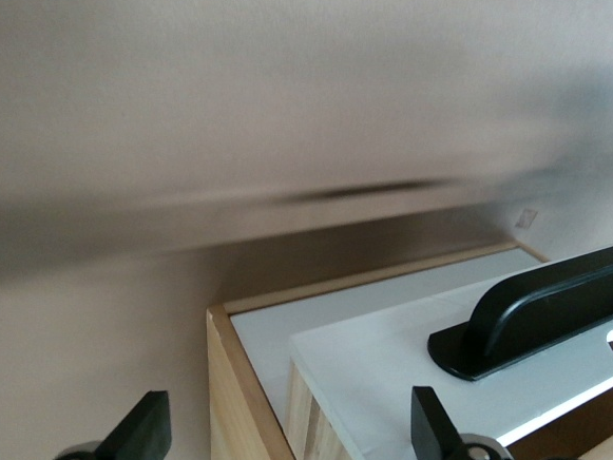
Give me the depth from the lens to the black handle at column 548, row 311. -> 0.217 meters
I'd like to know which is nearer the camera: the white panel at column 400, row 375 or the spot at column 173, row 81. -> the white panel at column 400, row 375
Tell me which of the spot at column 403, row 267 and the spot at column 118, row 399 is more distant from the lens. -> the spot at column 403, row 267
